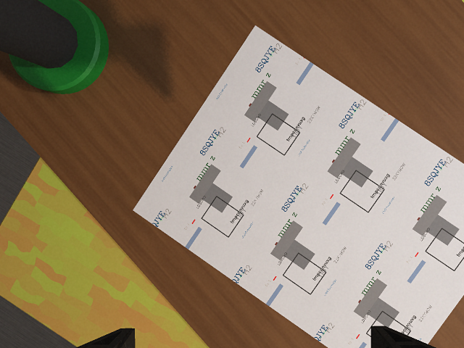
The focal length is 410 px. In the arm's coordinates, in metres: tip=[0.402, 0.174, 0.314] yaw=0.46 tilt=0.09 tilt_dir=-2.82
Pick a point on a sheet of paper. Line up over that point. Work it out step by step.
Sheet of paper: at (325, 202)
Spot straight below the gripper: (277, 232)
Error right in the picture ≈ 0.046 m
Error up in the picture ≈ 0.029 m
Picture right, in the arm's axes = (cos(yaw), sin(yaw)) = (cos(0.46), sin(0.46)) = (0.896, 0.444)
Picture up, in the arm's axes = (-sin(yaw), cos(yaw)) = (-0.444, 0.896)
Move = error right × picture right + error up × picture up = 0.046 × (0.896, 0.444) + 0.029 × (-0.444, 0.896) = (0.028, 0.046) m
Goal = tip + move = (0.402, 0.174) + (0.028, 0.046) = (0.430, 0.220) m
Distance to move = √(0.028² + 0.046²) = 0.054 m
Lined up to begin with (within 0.02 m)? 0.054 ≥ 0.02, so no
